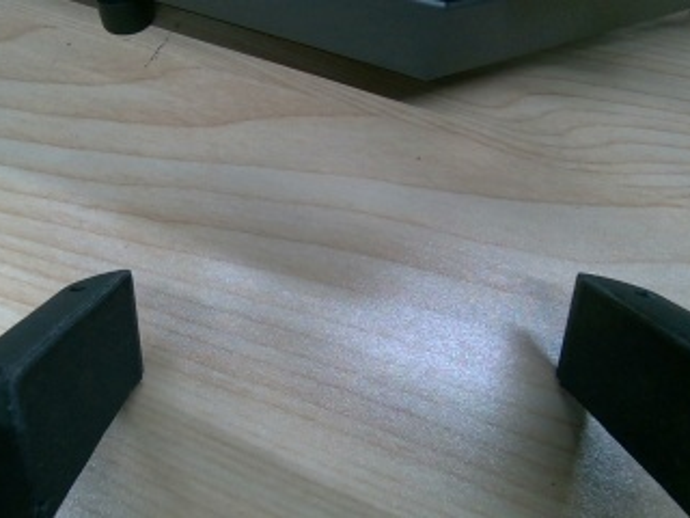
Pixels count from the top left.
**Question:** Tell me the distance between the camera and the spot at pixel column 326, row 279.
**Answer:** 8.3 centimetres.

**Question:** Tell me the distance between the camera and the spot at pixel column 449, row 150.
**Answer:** 9.9 centimetres.

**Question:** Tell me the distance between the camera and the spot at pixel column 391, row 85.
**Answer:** 10.7 centimetres.

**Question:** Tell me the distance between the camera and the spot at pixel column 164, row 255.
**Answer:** 8.3 centimetres.

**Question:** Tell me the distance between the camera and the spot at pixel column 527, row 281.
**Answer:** 8.6 centimetres.

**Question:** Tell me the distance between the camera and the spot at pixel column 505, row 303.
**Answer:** 8.3 centimetres.

